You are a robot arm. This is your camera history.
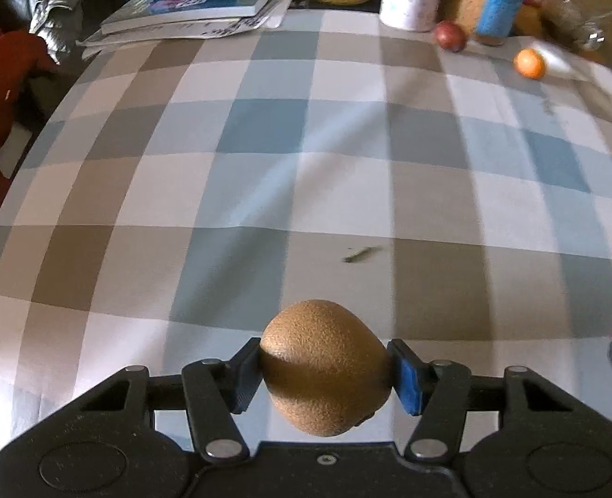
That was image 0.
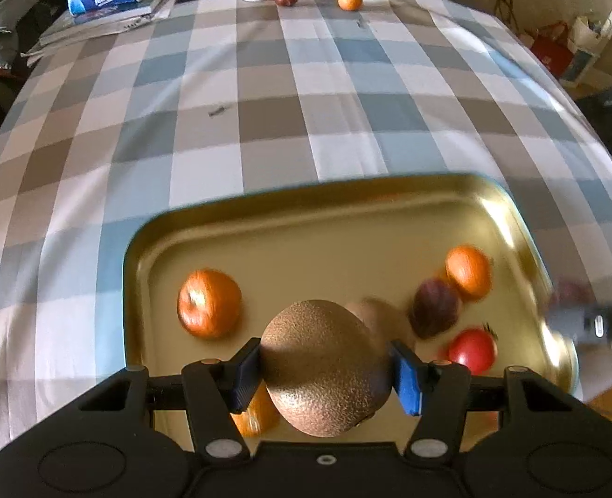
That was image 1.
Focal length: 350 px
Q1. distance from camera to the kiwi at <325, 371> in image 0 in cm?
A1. 11.7 cm

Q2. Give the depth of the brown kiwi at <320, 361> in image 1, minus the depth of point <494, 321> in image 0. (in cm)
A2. -6.6 cm

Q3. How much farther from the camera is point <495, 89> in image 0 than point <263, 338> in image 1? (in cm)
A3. 15.3 cm

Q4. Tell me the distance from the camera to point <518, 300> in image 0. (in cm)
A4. 19.1 cm

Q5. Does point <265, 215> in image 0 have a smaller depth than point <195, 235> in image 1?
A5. yes

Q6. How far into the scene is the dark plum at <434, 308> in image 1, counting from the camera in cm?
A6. 21.6 cm

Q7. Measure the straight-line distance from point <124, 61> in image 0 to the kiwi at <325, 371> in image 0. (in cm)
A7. 40.7 cm

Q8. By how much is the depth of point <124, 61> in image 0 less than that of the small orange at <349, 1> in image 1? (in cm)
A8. 11.2 cm

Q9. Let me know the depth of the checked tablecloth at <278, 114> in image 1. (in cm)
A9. 33.1 cm

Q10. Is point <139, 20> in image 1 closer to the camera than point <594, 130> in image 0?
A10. no

